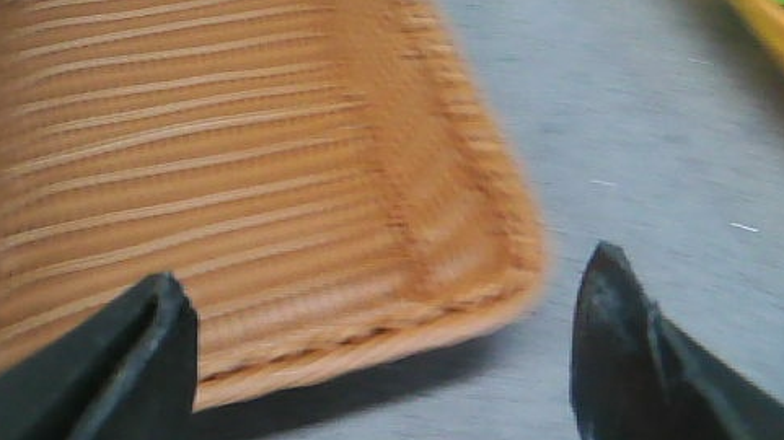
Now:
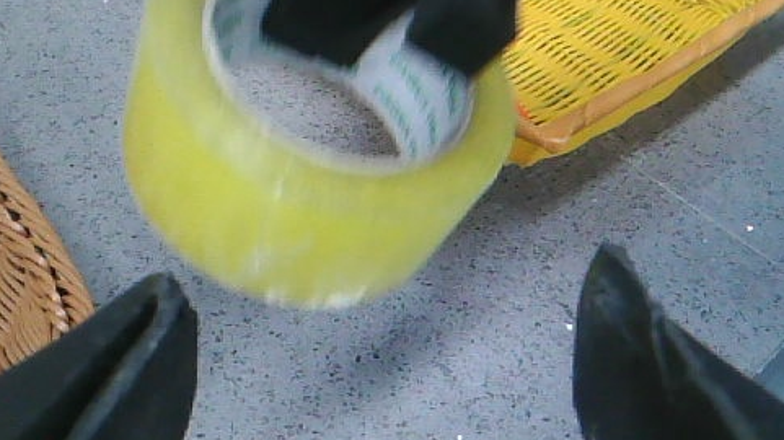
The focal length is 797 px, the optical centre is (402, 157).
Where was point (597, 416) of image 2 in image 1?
on the gripper
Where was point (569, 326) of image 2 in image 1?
out of view
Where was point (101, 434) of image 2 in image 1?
on the gripper
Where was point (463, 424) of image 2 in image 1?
out of view
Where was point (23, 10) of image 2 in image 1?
out of view
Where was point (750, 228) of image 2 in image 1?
out of view
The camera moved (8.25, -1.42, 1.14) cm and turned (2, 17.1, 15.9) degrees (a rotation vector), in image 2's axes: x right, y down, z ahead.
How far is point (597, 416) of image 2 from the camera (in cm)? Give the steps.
Match in image 1: it moves with the camera, so can't triangulate
Estimated depth ~ 10.6 cm
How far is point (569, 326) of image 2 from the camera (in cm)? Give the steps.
Match in image 1: out of view, so can't triangulate
Estimated depth ~ 36.0 cm
